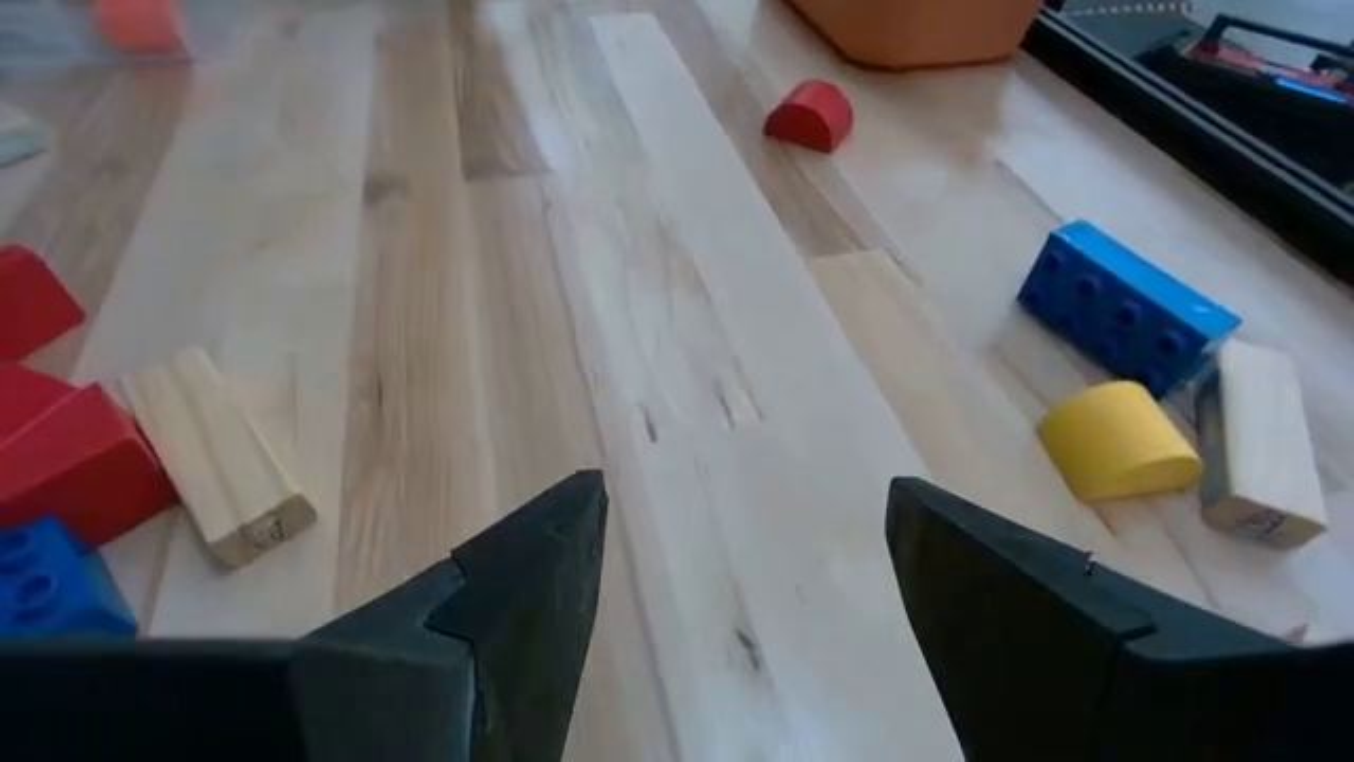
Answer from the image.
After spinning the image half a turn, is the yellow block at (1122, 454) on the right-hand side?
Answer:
no
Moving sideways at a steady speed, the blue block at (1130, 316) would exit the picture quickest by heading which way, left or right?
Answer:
right
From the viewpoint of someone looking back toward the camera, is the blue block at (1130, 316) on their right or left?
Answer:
left
